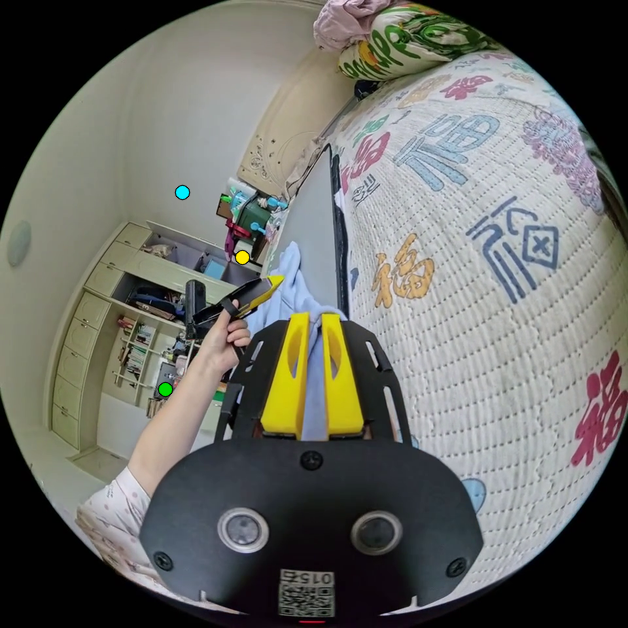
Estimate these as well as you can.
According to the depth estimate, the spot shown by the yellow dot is three hundred forty-nine centimetres from the camera.
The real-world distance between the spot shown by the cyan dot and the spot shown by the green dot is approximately four hundred thirty-four centimetres.
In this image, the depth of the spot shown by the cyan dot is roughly two hundred seventy-one centimetres.
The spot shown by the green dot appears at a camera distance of three hundred twenty-eight centimetres.
